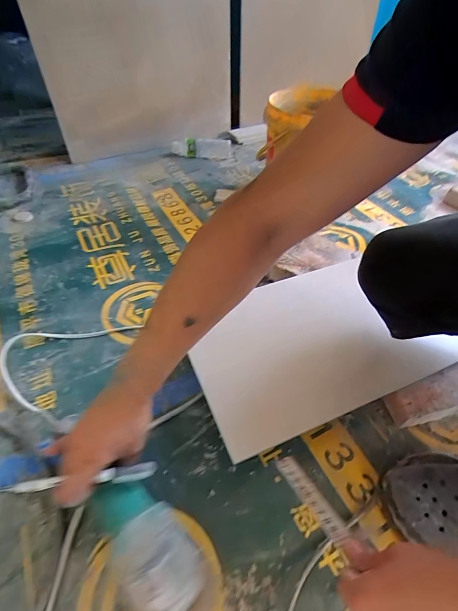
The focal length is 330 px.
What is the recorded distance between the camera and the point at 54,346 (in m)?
0.59

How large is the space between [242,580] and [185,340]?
0.954ft

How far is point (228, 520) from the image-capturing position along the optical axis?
41.5 centimetres

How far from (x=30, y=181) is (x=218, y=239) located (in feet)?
2.98

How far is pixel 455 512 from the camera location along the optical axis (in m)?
0.38

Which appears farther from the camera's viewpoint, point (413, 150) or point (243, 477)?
point (243, 477)

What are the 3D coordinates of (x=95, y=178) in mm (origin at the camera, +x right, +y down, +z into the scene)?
(-414, -394, 1015)

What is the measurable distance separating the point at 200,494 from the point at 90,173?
0.99 metres

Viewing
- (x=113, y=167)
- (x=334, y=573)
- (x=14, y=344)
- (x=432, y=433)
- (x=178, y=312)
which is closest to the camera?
(x=178, y=312)

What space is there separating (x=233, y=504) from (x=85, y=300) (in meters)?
0.48

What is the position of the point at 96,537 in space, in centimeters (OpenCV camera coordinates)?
(-16.3, 28.5, 39.8)

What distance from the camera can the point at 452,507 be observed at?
0.38 metres

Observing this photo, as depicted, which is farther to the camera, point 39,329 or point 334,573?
point 39,329

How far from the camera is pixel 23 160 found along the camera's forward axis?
107.7cm

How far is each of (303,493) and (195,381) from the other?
272 mm

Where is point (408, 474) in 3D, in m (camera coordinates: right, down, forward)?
(0.232, 0.220, 0.419)

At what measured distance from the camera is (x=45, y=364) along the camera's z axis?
1.854 feet

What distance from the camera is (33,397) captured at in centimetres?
52.4

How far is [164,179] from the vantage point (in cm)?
102.5

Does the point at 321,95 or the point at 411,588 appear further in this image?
the point at 321,95

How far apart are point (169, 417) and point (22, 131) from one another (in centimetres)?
132.3

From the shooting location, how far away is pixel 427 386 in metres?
0.50

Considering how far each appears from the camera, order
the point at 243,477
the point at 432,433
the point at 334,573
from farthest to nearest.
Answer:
1. the point at 432,433
2. the point at 243,477
3. the point at 334,573
